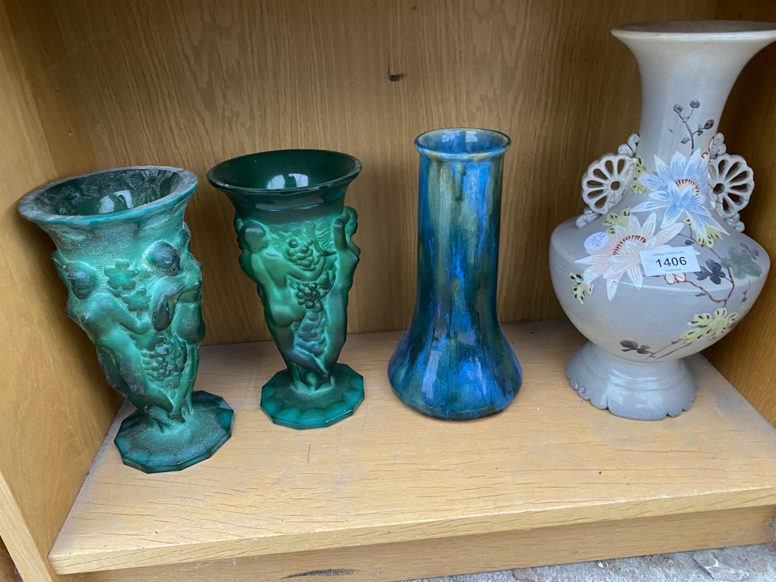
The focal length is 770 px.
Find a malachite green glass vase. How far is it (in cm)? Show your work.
Pixel: (137, 303)
Opposite edges: (98, 173), (186, 466)
Span in the image = sqrt((186 - 98)**2 + (466 - 173)**2) = 306 px
Real span ~ 23.1 cm
Depth = focal length * real span / span in the image = 770 * 23.1 / 306 = 58.1 cm
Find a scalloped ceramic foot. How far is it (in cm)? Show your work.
Pixel: (631, 384)
Opposite edges: (566, 370), (694, 398)
Span in the image = sqrt((694 - 566)**2 + (398 - 370)**2) = 131 px
Real span ~ 11.3 cm
Depth = focal length * real span / span in the image = 770 * 11.3 / 131 = 66.4 cm
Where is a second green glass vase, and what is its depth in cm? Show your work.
Pixel: (299, 273)
Opposite edges: (282, 150), (320, 427)
Span in the image = sqrt((320 - 282)**2 + (427 - 150)**2) = 280 px
Real span ~ 22.6 cm
Depth = focal length * real span / span in the image = 770 * 22.6 / 280 = 62.1 cm
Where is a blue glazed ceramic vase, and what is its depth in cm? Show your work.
Pixel: (458, 282)
Opposite edges: (453, 417), (462, 129)
Span in the image = sqrt((462 - 453)**2 + (417 - 129)**2) = 288 px
Real span ~ 23.6 cm
Depth = focal length * real span / span in the image = 770 * 23.6 / 288 = 63.1 cm
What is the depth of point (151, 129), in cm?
66.8
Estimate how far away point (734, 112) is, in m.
0.682
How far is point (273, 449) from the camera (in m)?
0.635
